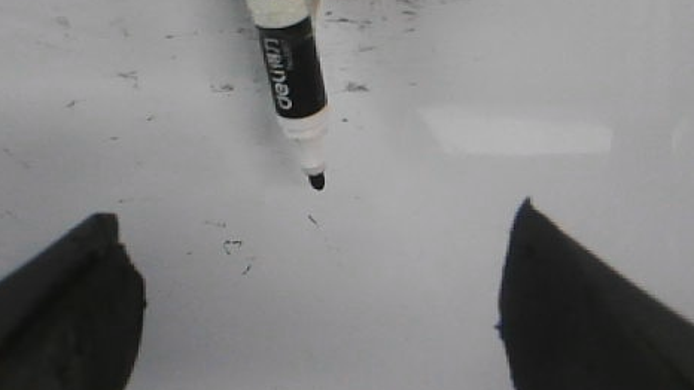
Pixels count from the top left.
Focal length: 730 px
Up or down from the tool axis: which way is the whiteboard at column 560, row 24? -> up
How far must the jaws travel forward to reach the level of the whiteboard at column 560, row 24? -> 0.104 m
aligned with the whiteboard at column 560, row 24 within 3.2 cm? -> no
